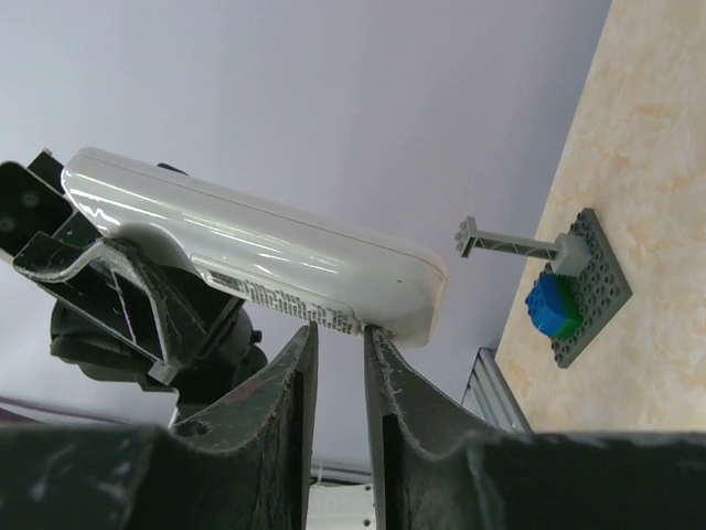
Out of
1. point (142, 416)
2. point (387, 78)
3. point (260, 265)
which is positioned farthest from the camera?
point (142, 416)

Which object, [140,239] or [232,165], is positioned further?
[232,165]

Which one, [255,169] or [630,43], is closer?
[630,43]

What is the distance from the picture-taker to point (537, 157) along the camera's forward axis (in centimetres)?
66.5

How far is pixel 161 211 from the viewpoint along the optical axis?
5.84 inches

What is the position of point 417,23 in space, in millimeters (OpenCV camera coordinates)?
(82, -306, 604)

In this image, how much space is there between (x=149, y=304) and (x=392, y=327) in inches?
4.37

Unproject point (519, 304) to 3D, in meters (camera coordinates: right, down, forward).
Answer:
(0.233, 0.055, 0.669)

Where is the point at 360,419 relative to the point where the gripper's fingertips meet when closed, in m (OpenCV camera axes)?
(0.016, 0.247, 0.683)

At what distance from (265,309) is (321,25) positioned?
412 millimetres

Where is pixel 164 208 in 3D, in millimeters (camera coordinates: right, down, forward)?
(-58, -18, 148)

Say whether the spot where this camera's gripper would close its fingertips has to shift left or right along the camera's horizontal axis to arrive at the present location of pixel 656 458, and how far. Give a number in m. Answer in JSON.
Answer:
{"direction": "right", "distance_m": 0.025}

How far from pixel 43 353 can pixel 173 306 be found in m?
0.747

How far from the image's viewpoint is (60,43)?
0.605 m

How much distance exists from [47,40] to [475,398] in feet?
2.581

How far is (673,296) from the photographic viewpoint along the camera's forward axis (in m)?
0.386

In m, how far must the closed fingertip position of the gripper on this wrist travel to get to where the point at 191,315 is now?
0.080

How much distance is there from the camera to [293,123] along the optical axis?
64.8cm

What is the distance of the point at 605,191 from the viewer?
0.508m

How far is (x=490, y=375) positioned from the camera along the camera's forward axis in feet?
2.366

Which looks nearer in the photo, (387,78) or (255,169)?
(387,78)

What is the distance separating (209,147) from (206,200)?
1.815 ft

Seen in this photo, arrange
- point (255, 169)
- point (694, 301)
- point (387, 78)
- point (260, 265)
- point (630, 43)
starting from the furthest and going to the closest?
point (255, 169)
point (387, 78)
point (630, 43)
point (694, 301)
point (260, 265)

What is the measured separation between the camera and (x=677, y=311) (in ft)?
1.245

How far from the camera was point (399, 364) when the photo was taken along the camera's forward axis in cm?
10.7

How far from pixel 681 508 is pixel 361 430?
2.804 feet

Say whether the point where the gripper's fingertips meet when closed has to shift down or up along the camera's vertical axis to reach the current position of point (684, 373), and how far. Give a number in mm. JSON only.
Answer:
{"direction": "down", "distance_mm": 62}
